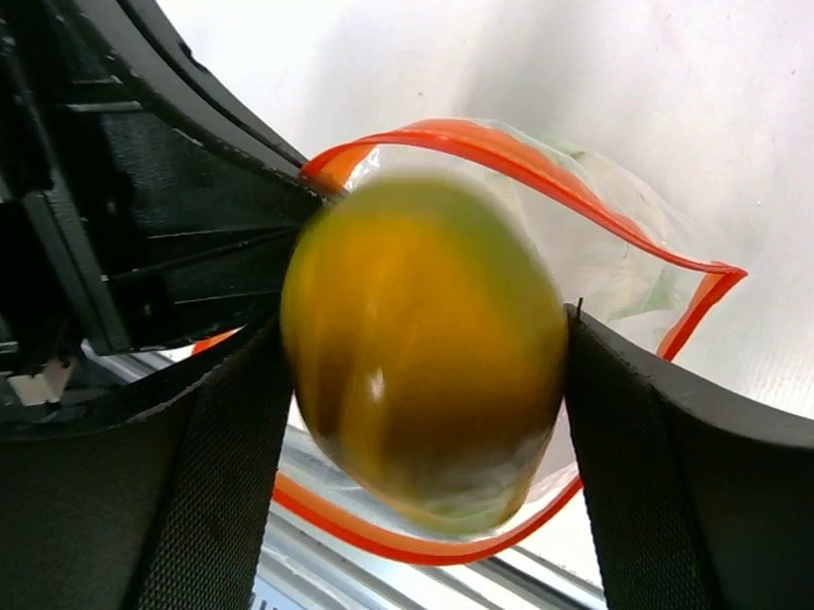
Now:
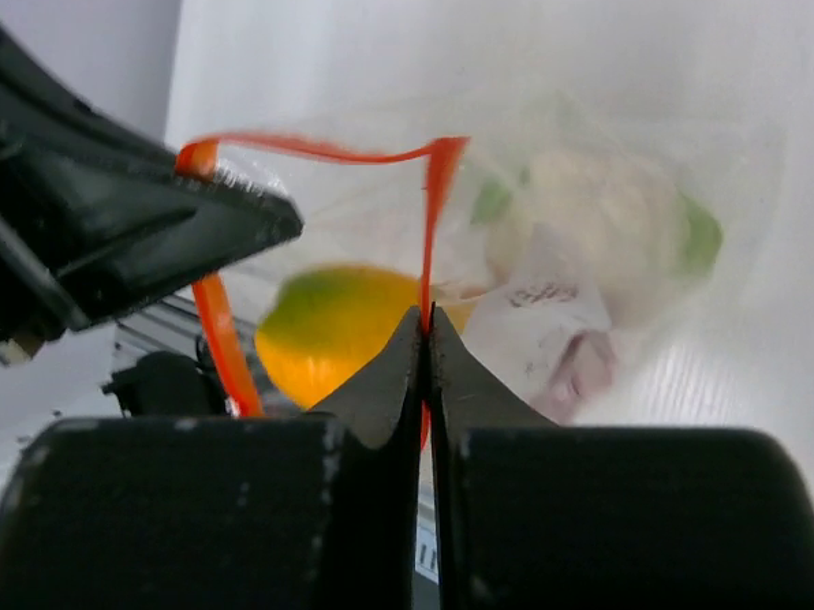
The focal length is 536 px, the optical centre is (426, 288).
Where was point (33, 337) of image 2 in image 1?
moved
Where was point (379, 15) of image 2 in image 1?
[342, 16]
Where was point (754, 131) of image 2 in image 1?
[728, 234]
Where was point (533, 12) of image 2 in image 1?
[516, 56]
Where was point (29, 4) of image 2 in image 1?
out of view
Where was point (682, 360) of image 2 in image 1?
hidden
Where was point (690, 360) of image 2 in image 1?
hidden
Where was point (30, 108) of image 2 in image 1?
moved
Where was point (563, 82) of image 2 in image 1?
[537, 137]
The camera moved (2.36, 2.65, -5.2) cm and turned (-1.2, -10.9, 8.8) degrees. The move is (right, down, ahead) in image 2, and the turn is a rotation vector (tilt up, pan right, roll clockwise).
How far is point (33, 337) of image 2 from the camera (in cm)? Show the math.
In image 1: it moved, so can't triangulate
Depth ~ 18.7 cm
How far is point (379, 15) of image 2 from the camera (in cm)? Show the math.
In image 1: (342, 16)
Lens distortion: small
Without the rotation = (342, 16) rotated by (1.2, 10.9, -8.8) degrees = (403, 15)
Shift in x = 403 - 379 = 24 px
Pixels from centre = 403 - 426 = -23 px
Depth = (focal length * move right - pixels from centre * move ahead) / shift = (536 * 2.36 - (-23) * (-5.2)) / 24 = (1264.96 - 119.6) / 24 = 1145.36 / 24 = 47.7 cm
